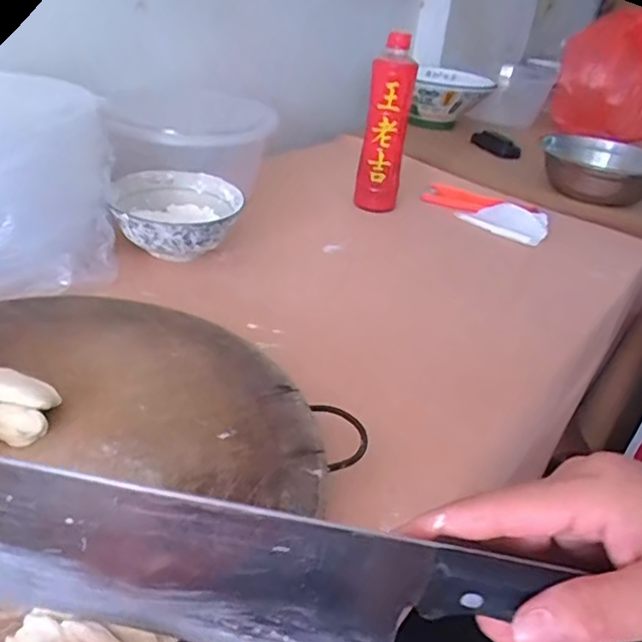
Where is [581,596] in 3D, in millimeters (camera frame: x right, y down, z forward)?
(84, 88, 190)

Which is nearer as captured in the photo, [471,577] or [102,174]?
[471,577]

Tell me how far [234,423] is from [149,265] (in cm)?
29.8

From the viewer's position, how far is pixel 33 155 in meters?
0.517

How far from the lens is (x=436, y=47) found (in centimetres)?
147.7

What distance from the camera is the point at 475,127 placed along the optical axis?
119.1cm

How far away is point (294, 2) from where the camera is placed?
3.317 ft

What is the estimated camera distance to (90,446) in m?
0.359

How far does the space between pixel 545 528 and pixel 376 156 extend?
2.210ft

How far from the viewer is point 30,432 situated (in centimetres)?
34.9

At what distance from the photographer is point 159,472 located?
348mm

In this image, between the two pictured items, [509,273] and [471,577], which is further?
[509,273]

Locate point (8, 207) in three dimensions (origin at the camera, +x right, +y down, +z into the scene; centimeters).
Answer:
(-27.0, -9.8, 51.2)

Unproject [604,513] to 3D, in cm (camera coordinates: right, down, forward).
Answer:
(9.3, 6.3, 19.4)

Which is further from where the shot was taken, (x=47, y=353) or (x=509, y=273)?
(x=509, y=273)

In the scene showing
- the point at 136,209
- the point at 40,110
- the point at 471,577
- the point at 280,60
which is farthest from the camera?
the point at 280,60

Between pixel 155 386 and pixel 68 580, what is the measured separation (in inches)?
7.38

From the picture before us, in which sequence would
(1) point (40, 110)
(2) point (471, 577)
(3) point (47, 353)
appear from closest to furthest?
(2) point (471, 577) < (3) point (47, 353) < (1) point (40, 110)

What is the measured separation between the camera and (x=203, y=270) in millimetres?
629

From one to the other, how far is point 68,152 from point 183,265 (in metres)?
0.156

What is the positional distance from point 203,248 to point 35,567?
44.4 centimetres

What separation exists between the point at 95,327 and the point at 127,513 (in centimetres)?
27.0

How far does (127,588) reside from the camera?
0.762ft
